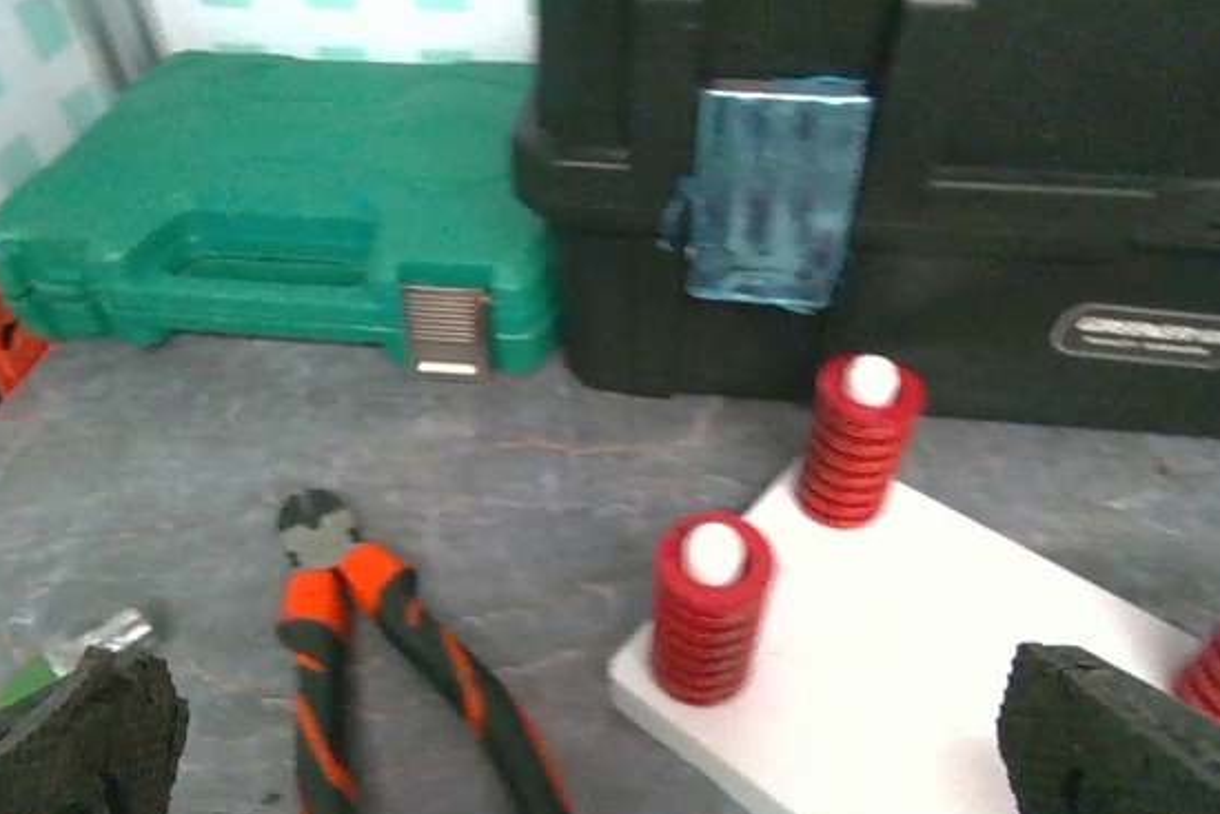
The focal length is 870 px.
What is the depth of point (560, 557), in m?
0.300
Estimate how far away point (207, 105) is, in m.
0.439
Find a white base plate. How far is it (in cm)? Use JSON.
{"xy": [855, 744], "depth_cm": 23.4}
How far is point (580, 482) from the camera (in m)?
0.324
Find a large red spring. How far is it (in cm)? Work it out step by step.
Position in the image: (870, 404)
Edge pixels: (813, 433), (905, 451)
Size in the image = √((905 − 813)² + (451 − 433)²) = 94 px
Real size ≈ 2.8 cm
Depth = focal length × real size ÷ size in the image = 870 × 2.8 ÷ 94 = 25.9 cm
